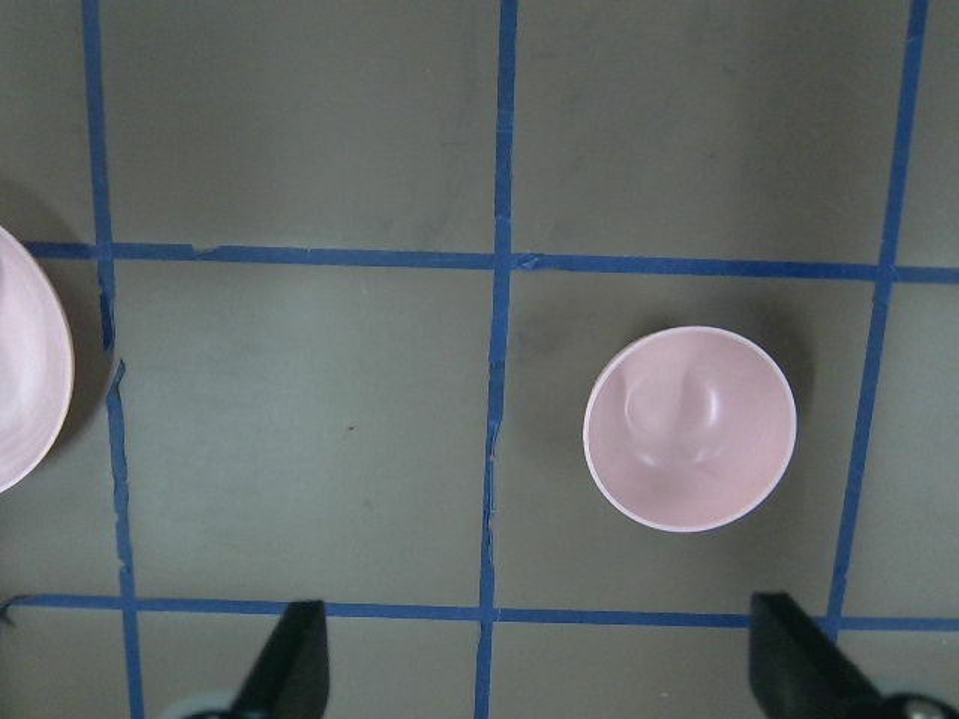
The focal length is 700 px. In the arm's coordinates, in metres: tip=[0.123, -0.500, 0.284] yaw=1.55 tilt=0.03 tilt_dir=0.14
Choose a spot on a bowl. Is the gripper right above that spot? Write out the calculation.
Bowl: at (691, 411)
Going straight down, the gripper lands at: (502, 391)
Error right in the picture ~ 0.121 m
Error up in the picture ~ -0.015 m
Picture right, in the arm's axes = (cos(yaw), sin(yaw)) = (cos(1.55), sin(1.55)) = (0.021, 1.000)
Picture up, in the arm's axes = (-sin(yaw), cos(yaw)) = (-1.000, 0.021)
Move = error right * picture right + error up * picture up = 0.121 * (0.021, 1.000) + (-0.015) * (-1.000, 0.021) = (0.018, 0.121) m
Goal = tip + move = (0.123, -0.500) + (0.018, 0.121) = (0.141, -0.379) m
Length of the move = sqrt(0.018**2 + 0.121**2) = 0.122 m
Lined up (within 0.02 m)? 0.122 >= 0.02, so no
